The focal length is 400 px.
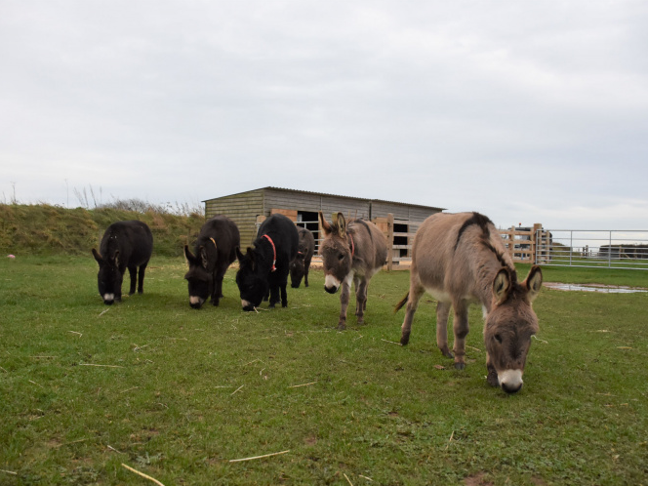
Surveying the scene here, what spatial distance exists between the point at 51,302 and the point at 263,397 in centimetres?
654

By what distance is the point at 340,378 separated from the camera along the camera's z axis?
4308 mm

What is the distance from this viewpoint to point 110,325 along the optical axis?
635 cm

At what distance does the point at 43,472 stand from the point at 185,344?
3.01m

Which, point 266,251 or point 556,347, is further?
point 266,251

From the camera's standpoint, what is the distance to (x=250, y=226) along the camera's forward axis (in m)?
24.8

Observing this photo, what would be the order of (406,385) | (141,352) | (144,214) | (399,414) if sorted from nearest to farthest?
(399,414)
(406,385)
(141,352)
(144,214)

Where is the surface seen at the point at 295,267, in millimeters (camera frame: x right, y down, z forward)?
(-866, 748, 11971)

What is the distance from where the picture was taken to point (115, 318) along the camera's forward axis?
6876mm

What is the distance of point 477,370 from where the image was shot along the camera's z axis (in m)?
4.78

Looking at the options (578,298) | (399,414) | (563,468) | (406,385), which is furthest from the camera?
(578,298)

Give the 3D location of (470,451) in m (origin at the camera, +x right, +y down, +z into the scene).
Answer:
(1.05, 1.49, 2.87)

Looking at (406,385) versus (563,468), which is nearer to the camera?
(563,468)

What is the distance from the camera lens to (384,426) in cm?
323

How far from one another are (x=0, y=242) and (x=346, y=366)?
68.8 feet

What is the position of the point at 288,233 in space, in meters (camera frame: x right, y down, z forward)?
(-0.81, -0.21, 9.10)

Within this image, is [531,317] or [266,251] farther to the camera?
[266,251]

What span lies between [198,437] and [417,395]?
2079 millimetres

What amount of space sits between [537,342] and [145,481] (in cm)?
570

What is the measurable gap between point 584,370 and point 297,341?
3.66 m

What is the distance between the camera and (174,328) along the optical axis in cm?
643

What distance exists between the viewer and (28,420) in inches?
122

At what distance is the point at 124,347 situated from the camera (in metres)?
5.15
